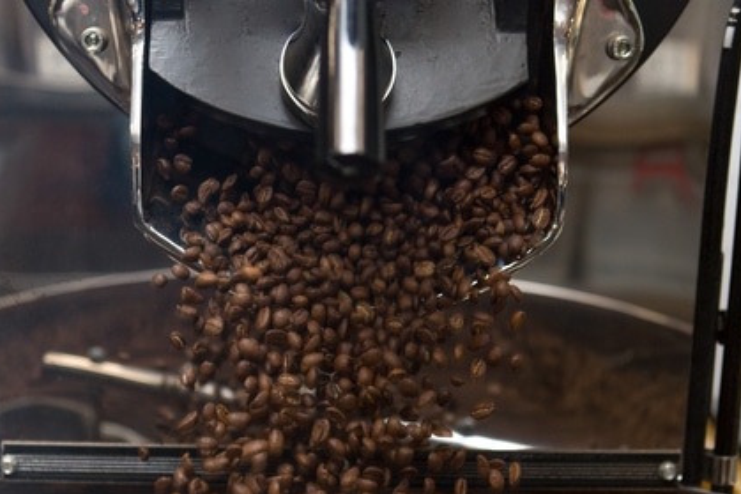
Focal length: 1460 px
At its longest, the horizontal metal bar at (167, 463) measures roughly 12.8 inches.
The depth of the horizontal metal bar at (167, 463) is 27.7 inches.
